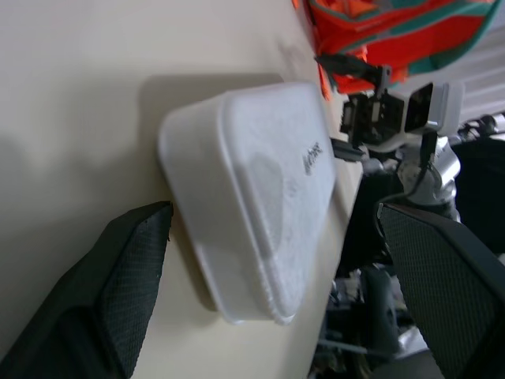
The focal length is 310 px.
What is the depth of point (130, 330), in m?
0.07
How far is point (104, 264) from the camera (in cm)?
6.3
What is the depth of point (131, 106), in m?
0.10
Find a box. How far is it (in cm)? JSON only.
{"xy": [260, 190], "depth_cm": 9.5}
